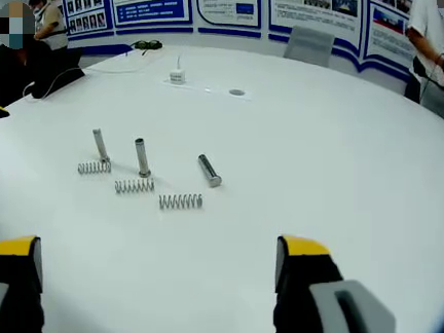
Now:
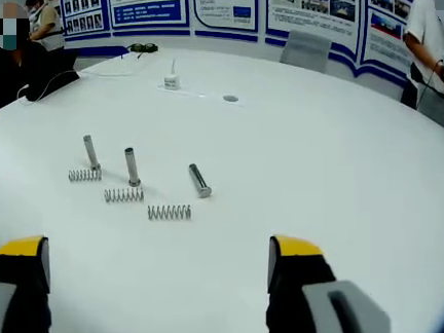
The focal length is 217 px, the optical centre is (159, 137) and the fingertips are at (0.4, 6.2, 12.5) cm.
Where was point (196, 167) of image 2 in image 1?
[205, 157]
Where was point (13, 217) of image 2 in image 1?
[18, 214]
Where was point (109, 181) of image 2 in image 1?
[119, 173]
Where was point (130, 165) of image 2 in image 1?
[140, 156]
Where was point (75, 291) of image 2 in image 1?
[77, 287]
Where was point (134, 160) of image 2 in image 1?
[144, 151]
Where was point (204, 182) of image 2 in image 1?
[214, 172]
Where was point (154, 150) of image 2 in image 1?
[163, 142]
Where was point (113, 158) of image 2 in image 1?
[121, 152]
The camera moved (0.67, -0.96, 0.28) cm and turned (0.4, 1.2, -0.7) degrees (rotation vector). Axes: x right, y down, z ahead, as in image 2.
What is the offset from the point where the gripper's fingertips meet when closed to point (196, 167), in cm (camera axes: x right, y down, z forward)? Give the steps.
Same point in image 1: (205, 157)
Lens distortion: small
With the camera's turn undone = (205, 157) rotated by (-0.4, -1.2, 0.7) degrees = (200, 159)
Parallax in y = 159 − 167 = -8 px, too small to triangulate
Depth by eye ≈ 30.9 cm
Right of the camera = (x − centre x) × depth ÷ focal length = (196 − 159) × 30.9 ÷ 217 = 5.3 cm
Down from the camera = (y − centre y) × depth ÷ focal length = (167 − 137) × 30.9 ÷ 217 = 4.3 cm
Offset = (right, down, depth) − fingertips = (5.3, 4.3, 30.9) − (0.4, 6.2, 12.5) = (4.9, -1.9, 18.4) cm
Between the fingers? no
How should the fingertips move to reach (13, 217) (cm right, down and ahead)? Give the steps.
Same point in image 1: (18, 214)
Lens distortion: too large to triangulate
Depth by eye ≈ 24.4 cm
Right of the camera ≈ -21.0 cm
Down from the camera ≈ 11.4 cm
Offset = (right, down, depth) − fingertips = (-21.0, 11.4, 24.4) − (0.4, 6.2, 12.5) = (-21.4, 5.2, 11.9) cm
Between the fingers? no
